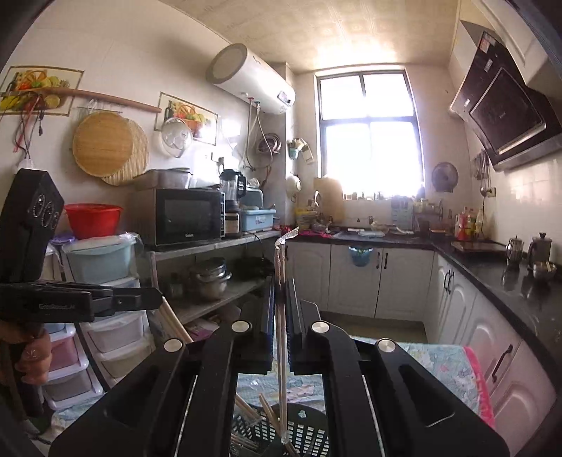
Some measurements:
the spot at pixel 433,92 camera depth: 1.50 m.
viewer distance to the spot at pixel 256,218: 1.60 m.
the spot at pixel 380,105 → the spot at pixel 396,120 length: 0.26 m.
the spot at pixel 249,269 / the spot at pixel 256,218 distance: 0.41 m.
